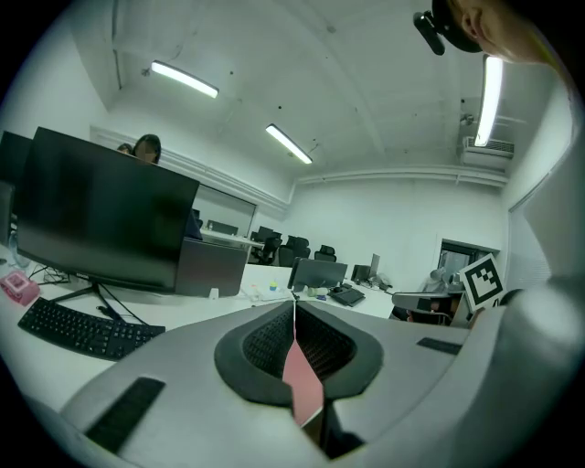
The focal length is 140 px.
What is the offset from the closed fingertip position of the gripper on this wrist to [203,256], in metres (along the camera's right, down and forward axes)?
(-0.374, 0.042, 0.393)

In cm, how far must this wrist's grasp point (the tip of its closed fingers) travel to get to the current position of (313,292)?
90.3

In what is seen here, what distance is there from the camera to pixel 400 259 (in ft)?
7.007

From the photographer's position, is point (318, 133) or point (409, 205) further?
point (318, 133)

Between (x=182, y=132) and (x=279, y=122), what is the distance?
7.109 ft

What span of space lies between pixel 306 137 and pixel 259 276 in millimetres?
3099

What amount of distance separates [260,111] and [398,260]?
392.6 centimetres

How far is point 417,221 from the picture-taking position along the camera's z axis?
204.5 centimetres

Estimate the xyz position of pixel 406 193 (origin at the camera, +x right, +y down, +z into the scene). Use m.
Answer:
(2.241, -0.792, 2.246)

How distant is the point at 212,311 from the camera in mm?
466

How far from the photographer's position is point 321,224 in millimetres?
3469

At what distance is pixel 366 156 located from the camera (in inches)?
110.54

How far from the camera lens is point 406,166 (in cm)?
196.4

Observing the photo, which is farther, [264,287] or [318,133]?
[318,133]

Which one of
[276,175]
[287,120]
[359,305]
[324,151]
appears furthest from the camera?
[276,175]

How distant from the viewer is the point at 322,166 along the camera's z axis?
3.781 m

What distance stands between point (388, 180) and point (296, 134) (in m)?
2.272

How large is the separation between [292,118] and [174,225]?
119.60 inches

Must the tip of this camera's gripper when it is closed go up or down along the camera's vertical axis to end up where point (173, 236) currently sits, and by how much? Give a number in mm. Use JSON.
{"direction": "up", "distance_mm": 44}

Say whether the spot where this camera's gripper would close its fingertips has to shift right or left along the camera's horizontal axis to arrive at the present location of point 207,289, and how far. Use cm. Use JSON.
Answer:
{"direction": "left", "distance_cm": 38.5}

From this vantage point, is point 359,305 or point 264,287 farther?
point 359,305

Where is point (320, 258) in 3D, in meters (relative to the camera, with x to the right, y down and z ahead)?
(0.530, 0.493, 2.655)

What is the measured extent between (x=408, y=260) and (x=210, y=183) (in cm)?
453.9

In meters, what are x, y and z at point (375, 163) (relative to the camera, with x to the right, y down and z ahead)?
(1.908, -1.635, 2.753)

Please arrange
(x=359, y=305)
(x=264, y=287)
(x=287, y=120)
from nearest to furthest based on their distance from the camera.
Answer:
(x=264, y=287), (x=359, y=305), (x=287, y=120)

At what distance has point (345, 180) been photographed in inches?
127.31

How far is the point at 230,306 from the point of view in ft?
1.793
